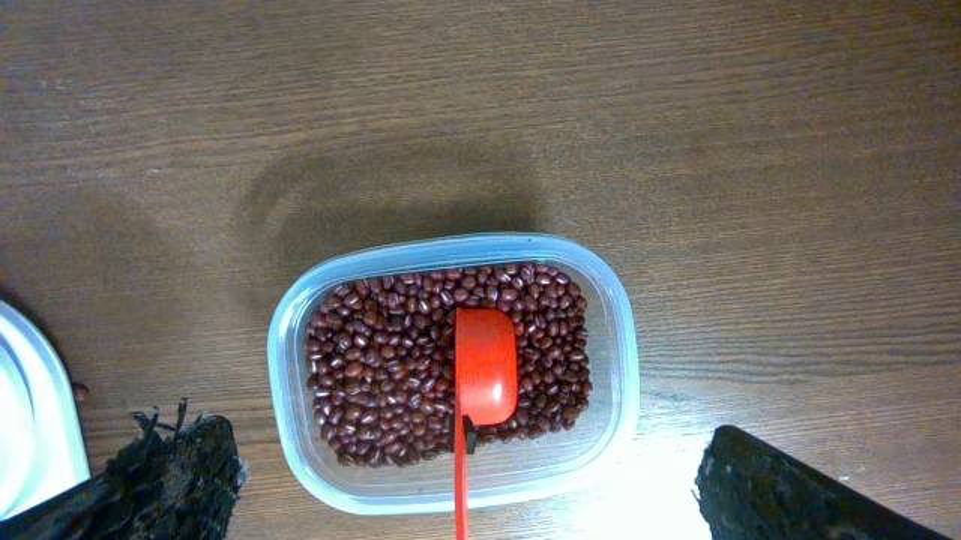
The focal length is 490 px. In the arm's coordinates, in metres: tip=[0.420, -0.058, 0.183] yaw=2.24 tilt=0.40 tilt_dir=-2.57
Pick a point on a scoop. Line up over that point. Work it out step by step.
Scoop: pixel (485, 353)
Spot straight below the gripper: (466, 338)
Error right in the picture ≈ 0.008 m
Error up in the picture ≈ -0.006 m
Picture right, in the arm's axes = (cos(yaw), sin(yaw)) = (cos(2.24), sin(2.24)) = (-0.620, 0.784)
Picture up, in the arm's axes = (-sin(yaw), cos(yaw)) = (-0.784, -0.620)
Move = error right × picture right + error up × picture up = 0.008 × (-0.620, 0.784) + (-0.006) × (-0.784, -0.620) = (0.000, 0.010) m
Goal = tip + move = (0.420, -0.058) + (0.000, 0.010) = (0.420, -0.048) m
Distance to move = √(0.000² + 0.010²) = 0.010 m
Lined up to begin with (within 0.02 m)? 0.010 < 0.02, so yes
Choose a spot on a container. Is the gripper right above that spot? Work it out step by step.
Container: pixel (521, 470)
Spot straight below the gripper: (466, 338)
Error right in the picture ≈ 0.026 m
Error up in the picture ≈ -0.062 m
Picture right, in the arm's axes = (cos(yaw), sin(yaw)) = (cos(2.24), sin(2.24)) = (-0.620, 0.784)
Picture up, in the arm's axes = (-sin(yaw), cos(yaw)) = (-0.784, -0.620)
Move = error right × picture right + error up × picture up = 0.026 × (-0.620, 0.784) + (-0.062) × (-0.784, -0.620) = (0.032, 0.059) m
Goal = tip + move = (0.420, -0.058) + (0.032, 0.059) = (0.452, 0.001) m
Distance to move = √(0.032² + 0.059²) = 0.067 m
Lined up (within 0.02 m)? 0.067 ≥ 0.02, so no
